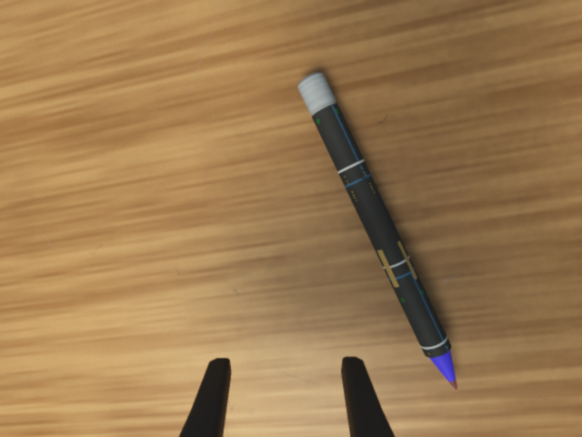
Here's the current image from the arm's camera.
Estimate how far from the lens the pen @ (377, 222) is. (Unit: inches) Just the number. 5.1
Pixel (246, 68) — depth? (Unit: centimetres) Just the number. 14.1
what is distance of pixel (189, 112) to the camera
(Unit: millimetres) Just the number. 147
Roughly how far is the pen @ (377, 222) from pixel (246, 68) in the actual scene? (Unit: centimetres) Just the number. 7.3
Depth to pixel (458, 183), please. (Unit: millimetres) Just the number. 134
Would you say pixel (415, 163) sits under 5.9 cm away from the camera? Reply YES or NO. NO
